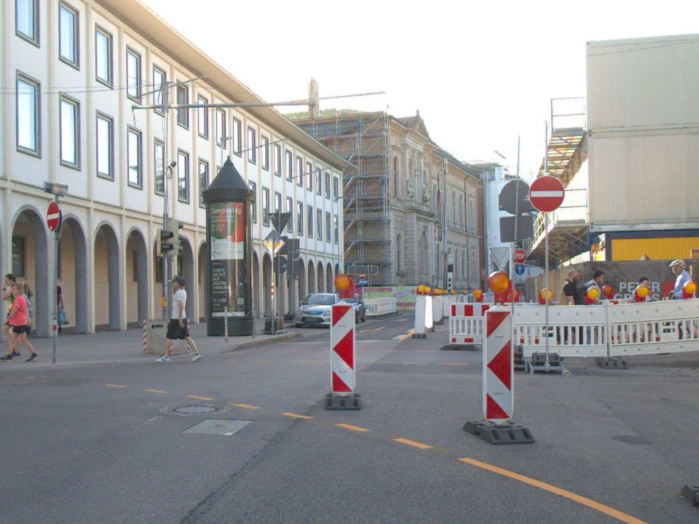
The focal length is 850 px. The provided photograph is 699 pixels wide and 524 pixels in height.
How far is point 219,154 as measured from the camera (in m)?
42.6

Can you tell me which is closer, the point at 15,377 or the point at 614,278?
the point at 15,377

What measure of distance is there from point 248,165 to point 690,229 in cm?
2532

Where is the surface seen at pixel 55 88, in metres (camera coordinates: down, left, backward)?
(-5.16, 9.17, -26.30)

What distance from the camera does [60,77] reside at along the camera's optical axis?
2688 cm

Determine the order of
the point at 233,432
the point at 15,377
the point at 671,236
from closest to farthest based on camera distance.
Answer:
the point at 233,432
the point at 15,377
the point at 671,236

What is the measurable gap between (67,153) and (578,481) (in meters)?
24.7

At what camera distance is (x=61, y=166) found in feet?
87.8

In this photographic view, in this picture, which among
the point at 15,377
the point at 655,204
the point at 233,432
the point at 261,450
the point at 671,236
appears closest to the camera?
the point at 261,450

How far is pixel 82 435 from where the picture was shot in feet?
27.3

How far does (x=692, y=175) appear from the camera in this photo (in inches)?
1058

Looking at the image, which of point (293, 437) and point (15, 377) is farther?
point (15, 377)

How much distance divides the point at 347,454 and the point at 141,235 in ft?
88.5

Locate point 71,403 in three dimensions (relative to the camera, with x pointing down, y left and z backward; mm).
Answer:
(1674, 3468, -10495)

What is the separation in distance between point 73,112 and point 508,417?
23.3 metres

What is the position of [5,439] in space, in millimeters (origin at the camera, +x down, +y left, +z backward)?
(1644, 3351, -8167)

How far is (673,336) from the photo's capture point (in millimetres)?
15912

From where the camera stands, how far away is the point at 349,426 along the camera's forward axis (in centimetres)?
873

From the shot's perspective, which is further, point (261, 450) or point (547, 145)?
point (547, 145)

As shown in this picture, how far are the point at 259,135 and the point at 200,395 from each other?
3931 cm

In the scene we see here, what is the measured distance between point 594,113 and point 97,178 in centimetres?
1672

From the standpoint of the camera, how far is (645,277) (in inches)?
738

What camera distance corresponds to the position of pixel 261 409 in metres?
9.94
